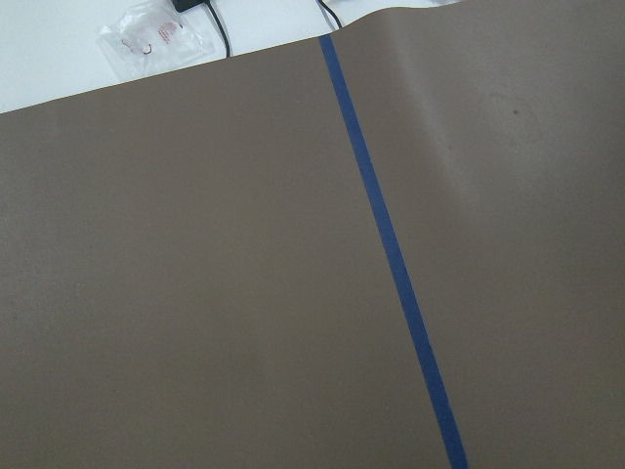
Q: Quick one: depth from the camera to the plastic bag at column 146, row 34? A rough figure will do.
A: Approx. 534 mm
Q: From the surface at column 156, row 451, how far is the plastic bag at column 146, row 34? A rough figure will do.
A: Approx. 460 mm
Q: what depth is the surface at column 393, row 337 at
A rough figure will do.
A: Approx. 292 mm
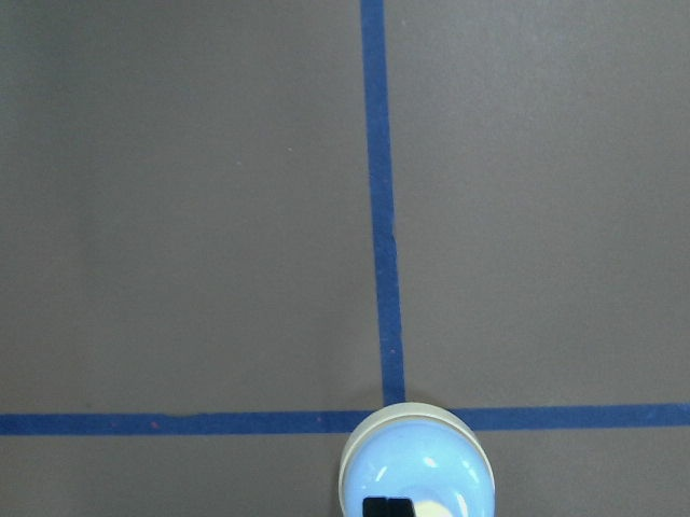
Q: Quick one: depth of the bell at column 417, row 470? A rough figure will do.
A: Approx. 185 mm
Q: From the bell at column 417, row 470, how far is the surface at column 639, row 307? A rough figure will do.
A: Approx. 119 mm
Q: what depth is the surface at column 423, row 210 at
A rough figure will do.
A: Approx. 218 mm
